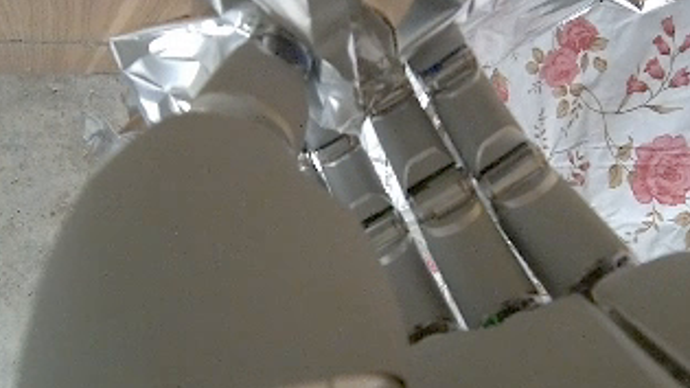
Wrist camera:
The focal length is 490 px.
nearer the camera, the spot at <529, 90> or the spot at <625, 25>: spot at <625, 25>
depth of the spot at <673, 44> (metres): 0.555
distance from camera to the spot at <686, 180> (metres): 0.563
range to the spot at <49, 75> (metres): 0.731
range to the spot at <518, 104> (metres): 0.766
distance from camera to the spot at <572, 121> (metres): 0.682
